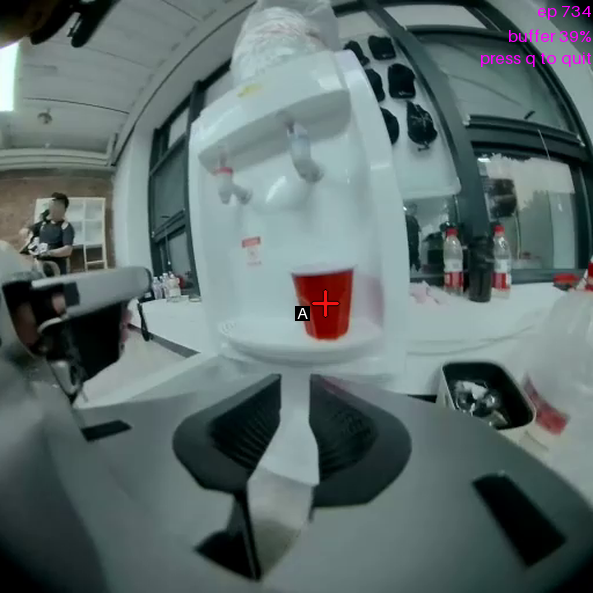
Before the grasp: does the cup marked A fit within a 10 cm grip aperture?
Yep.

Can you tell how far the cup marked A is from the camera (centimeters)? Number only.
15.9

